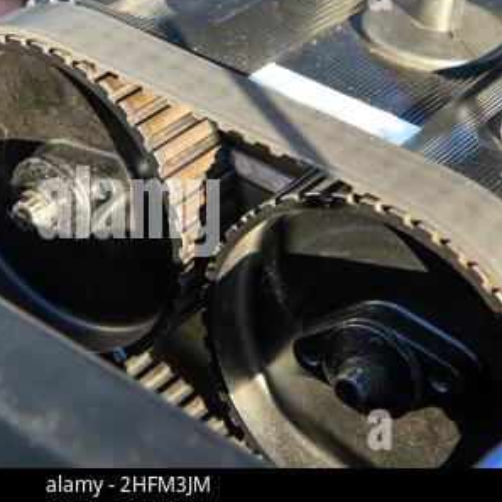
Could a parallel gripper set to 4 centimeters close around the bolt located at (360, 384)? yes
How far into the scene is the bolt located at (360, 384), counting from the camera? From the viewpoint of this photo, the bolt located at (360, 384) is 57.9 centimeters away.
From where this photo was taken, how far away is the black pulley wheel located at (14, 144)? Seen from the camera, the black pulley wheel located at (14, 144) lies at a depth of 68.8 centimeters.
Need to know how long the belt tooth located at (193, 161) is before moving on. The longest side of the belt tooth located at (193, 161) is approximately 2.1 centimeters.
